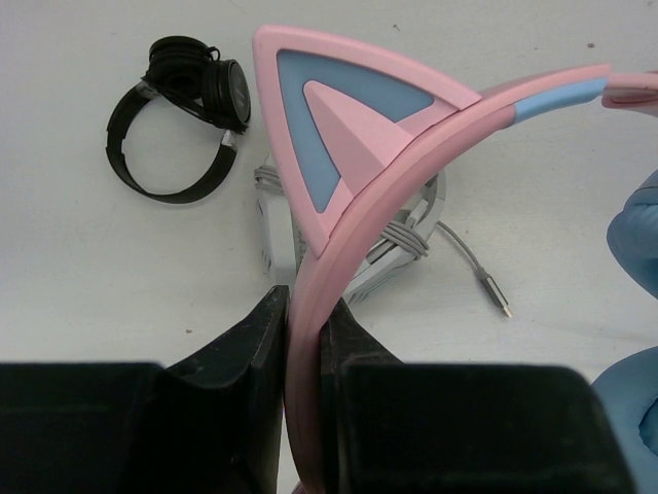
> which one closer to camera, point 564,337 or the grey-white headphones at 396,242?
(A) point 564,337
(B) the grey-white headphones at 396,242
(B)
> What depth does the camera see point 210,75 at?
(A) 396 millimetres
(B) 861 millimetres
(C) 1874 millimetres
(A)
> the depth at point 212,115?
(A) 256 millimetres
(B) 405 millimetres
(B)
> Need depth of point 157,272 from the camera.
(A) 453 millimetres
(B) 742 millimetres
(A)
